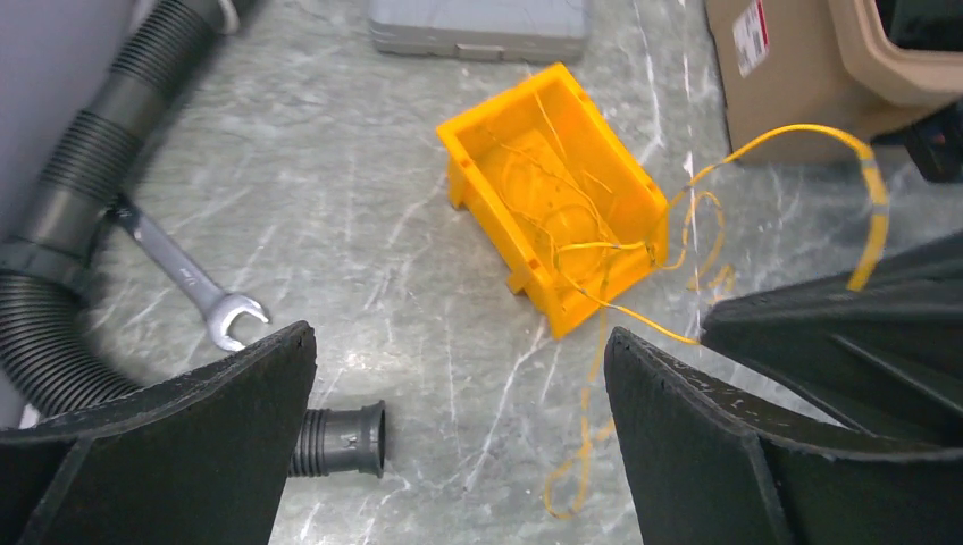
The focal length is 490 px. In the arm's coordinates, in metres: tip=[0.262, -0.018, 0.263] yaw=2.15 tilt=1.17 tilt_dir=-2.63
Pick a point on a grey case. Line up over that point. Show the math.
Grey case: pixel (533, 31)
Spot straight below the gripper: (423, 383)
Gap right in the image ≈ 0.079 m
Gap up in the image ≈ 0.301 m
Image right, in the arm's axes = (cos(yaw), sin(yaw)) = (cos(2.15), sin(2.15)) = (-0.547, 0.837)
Image up, in the arm's axes = (-sin(yaw), cos(yaw)) = (-0.837, -0.547)
Move = gap right · image right + gap up · image up = 0.079 · (-0.547, 0.837) + 0.301 · (-0.837, -0.547) = (-0.295, -0.099) m
Target = tip + move = (0.262, -0.018) + (-0.295, -0.099) = (-0.033, -0.117) m
Distance to move = √((-0.295)² + (-0.099)²) = 0.311 m
Lined up to begin with (within 0.02 m)? 0.311 ≥ 0.02, so no
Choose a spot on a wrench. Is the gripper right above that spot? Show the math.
Wrench: pixel (222, 305)
Spot straight below the gripper: (423, 383)
Gap right in the image ≈ -0.158 m
Gap up in the image ≈ 0.054 m
Image right, in the arm's axes = (cos(yaw), sin(yaw)) = (cos(2.15), sin(2.15)) = (-0.547, 0.837)
Image up, in the arm's axes = (-sin(yaw), cos(yaw)) = (-0.837, -0.547)
Move = gap right · image right + gap up · image up = -0.158 · (-0.547, 0.837) + 0.054 · (-0.837, -0.547) = (0.041, -0.162) m
Target = tip + move = (0.262, -0.018) + (0.041, -0.162) = (0.303, -0.180) m
Distance to move = √(0.041² + (-0.162)²) = 0.167 m
Lined up (within 0.02 m)? 0.167 ≥ 0.02, so no
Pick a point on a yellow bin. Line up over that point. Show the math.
Yellow bin: pixel (553, 186)
Spot straight below the gripper: (423, 383)
Gap right in the image ≈ 0.108 m
Gap up in the image ≈ 0.177 m
Image right, in the arm's axes = (cos(yaw), sin(yaw)) = (cos(2.15), sin(2.15)) = (-0.547, 0.837)
Image up, in the arm's axes = (-sin(yaw), cos(yaw)) = (-0.837, -0.547)
Move = gap right · image right + gap up · image up = 0.108 · (-0.547, 0.837) + 0.177 · (-0.837, -0.547) = (-0.207, -0.006) m
Target = tip + move = (0.262, -0.018) + (-0.207, -0.006) = (0.055, -0.024) m
Distance to move = √((-0.207)² + (-0.006)²) = 0.207 m
Lined up to begin with (within 0.02 m)? 0.207 ≥ 0.02, so no
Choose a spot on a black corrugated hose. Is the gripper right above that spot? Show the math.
Black corrugated hose: pixel (61, 377)
Spot straight below the gripper: (423, 383)
Gap right in the image ≈ -0.238 m
Gap up in the image ≈ -0.004 m
Image right, in the arm's axes = (cos(yaw), sin(yaw)) = (cos(2.15), sin(2.15)) = (-0.547, 0.837)
Image up, in the arm's axes = (-sin(yaw), cos(yaw)) = (-0.837, -0.547)
Move = gap right · image right + gap up · image up = -0.238 · (-0.547, 0.837) + (-0.004) · (-0.837, -0.547) = (0.134, -0.197) m
Target = tip + move = (0.262, -0.018) + (0.134, -0.197) = (0.396, -0.215) m
Distance to move = √(0.134² + (-0.197)²) = 0.238 m
Lined up (within 0.02 m)? 0.238 ≥ 0.02, so no
